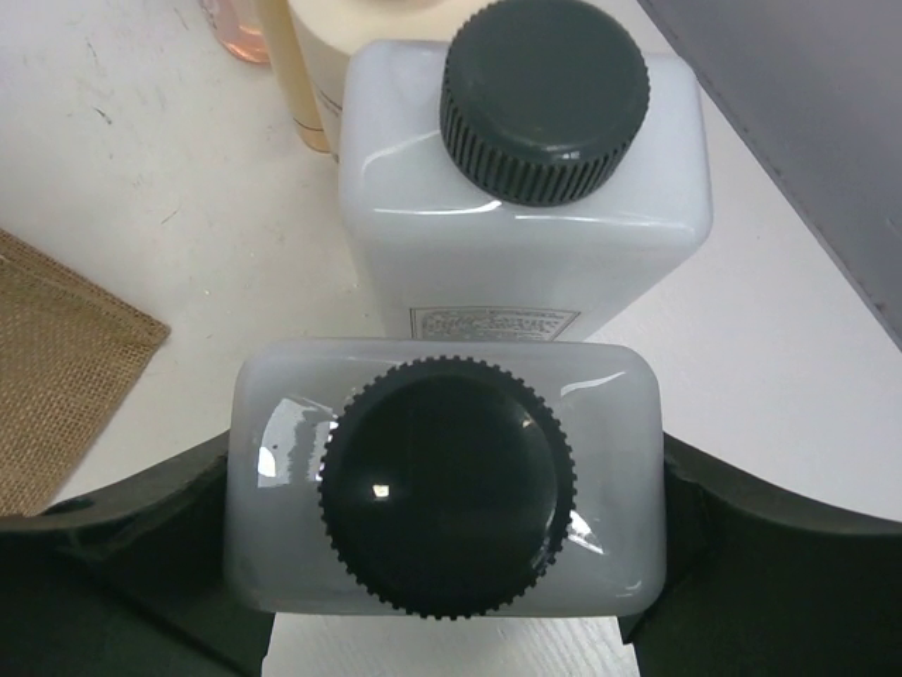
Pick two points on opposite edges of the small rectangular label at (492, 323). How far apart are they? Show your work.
Real span ≈ 4.5 cm
Opposite edges: (412, 323), (570, 323)
Span in the image = 570 − 412 = 158 px
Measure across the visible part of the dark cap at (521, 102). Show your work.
Real span ≈ 3.4 cm
Opposite edges: (441, 102), (647, 102)
Span in the image = 647 − 441 = 206 px
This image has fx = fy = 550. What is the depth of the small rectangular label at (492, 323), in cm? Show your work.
Distance from the camera = focal length × real span / span in the image = 550 × 4.5 / 158 = 15.7 cm
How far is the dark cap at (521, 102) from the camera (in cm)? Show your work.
Distance from the camera = focal length × real span / span in the image = 550 × 3.4 / 206 = 9.1 cm
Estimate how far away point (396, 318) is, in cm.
14.5
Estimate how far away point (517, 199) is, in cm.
9.6
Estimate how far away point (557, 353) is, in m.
0.094
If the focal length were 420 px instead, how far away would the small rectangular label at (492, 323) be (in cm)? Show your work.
Distance from the camera = focal length × real span / span in the image = 420 × 4.5 / 158 = 12.0 cm
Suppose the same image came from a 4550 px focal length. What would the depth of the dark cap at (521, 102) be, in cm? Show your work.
Distance from the camera = focal length × real span / span in the image = 4550 × 3.4 / 206 = 75.1 cm
